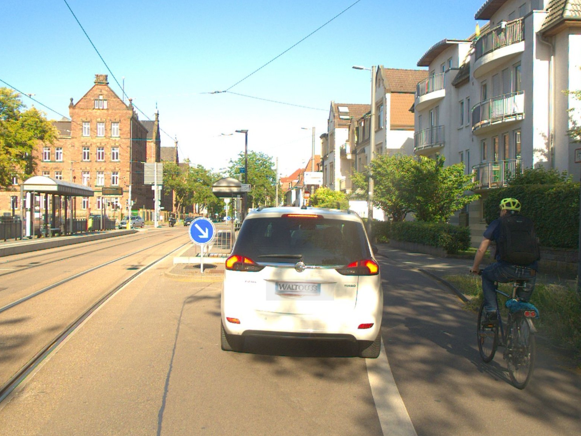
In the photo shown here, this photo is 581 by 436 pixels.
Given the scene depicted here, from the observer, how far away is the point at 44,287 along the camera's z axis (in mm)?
12750

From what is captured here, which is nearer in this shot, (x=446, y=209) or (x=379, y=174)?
(x=446, y=209)

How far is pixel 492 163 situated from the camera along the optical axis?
29.3 meters

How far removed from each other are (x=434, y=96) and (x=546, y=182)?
1972cm

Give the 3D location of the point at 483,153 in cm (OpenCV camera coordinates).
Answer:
(965, -307, 3054)

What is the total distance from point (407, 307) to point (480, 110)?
19763 millimetres

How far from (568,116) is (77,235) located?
27.0 metres

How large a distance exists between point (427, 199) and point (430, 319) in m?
19.4

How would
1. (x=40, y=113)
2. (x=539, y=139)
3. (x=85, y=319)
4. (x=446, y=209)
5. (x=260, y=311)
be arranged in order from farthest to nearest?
(x=40, y=113) > (x=446, y=209) > (x=539, y=139) > (x=85, y=319) > (x=260, y=311)

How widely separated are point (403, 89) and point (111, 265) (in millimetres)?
37004

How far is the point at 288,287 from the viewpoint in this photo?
20.6 ft

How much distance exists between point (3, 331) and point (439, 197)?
23.6 metres

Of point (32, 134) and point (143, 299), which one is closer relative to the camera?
point (143, 299)

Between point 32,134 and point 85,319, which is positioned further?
point 32,134

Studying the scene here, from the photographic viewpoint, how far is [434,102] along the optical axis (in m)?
37.4

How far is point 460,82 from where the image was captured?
34.0m

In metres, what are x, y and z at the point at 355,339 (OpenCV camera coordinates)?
(0.73, 1.30, 6.83)

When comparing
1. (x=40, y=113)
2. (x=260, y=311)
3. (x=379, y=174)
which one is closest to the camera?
(x=260, y=311)

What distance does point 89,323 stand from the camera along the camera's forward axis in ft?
28.1

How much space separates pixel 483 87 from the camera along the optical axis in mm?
30593

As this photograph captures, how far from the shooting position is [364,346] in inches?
263

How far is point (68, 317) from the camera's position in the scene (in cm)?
901

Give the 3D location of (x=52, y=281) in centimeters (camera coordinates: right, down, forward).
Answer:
(-553, 141, 1395)
